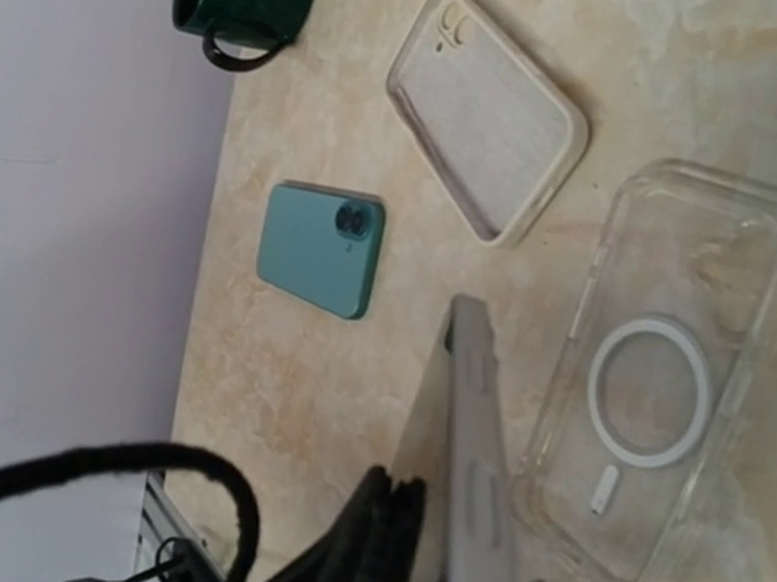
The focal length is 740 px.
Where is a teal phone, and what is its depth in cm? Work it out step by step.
Location: (320, 236)
Opposite edges: (308, 301), (331, 190)
Apparent size = √((331 - 308)² + (301 - 190)²) = 113 px
True size ≈ 7.2 cm
Depth = focal length · true size / apparent size = 740 · 7.2 / 113 = 47.2 cm
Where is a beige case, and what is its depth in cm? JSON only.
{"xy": [498, 133], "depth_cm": 34.7}
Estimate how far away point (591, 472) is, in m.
0.275
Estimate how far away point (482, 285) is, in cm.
34.7
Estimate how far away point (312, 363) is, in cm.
47.3
